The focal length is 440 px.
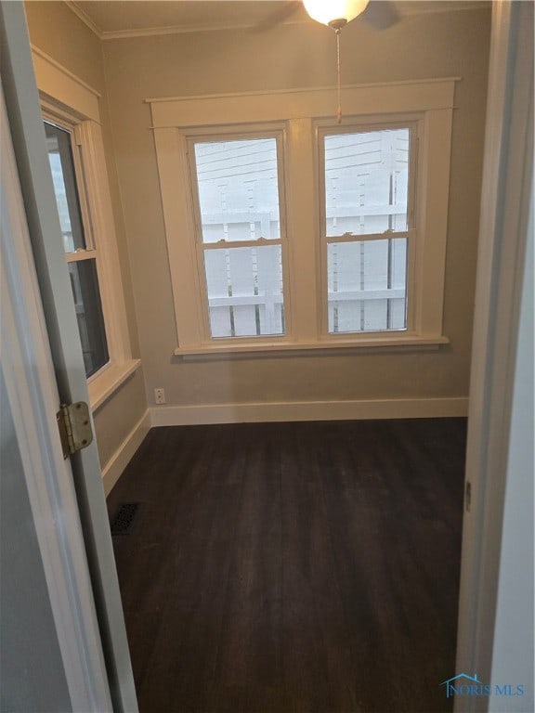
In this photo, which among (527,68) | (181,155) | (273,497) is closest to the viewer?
(527,68)

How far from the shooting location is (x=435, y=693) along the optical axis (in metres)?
1.37

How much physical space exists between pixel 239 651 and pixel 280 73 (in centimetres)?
308

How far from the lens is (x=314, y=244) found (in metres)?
3.05

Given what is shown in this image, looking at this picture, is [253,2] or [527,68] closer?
[527,68]

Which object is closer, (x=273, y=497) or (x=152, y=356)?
(x=273, y=497)

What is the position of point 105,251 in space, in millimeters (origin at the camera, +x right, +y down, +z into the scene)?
(-1024, -666, 2809)

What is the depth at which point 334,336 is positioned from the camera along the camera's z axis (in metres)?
3.26

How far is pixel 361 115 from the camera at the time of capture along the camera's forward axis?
2840 mm

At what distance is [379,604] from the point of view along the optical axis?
5.60 ft

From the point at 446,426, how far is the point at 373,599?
5.71 feet

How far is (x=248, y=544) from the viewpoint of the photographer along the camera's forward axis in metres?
2.07

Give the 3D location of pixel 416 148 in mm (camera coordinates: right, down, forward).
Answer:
(983, -1375, 2932)

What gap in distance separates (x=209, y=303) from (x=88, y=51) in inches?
65.4

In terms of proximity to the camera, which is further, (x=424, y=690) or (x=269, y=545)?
(x=269, y=545)

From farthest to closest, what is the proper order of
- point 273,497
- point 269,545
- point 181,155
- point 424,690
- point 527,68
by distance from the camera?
point 181,155, point 273,497, point 269,545, point 424,690, point 527,68

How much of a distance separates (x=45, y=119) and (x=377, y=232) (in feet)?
6.83

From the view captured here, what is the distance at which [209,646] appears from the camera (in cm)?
157

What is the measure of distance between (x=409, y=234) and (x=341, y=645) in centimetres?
249

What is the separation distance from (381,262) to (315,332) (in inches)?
26.6

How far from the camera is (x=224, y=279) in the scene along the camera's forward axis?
10.5 feet

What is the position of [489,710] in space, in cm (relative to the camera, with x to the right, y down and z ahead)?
(40, 64, 80)

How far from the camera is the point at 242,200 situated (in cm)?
306
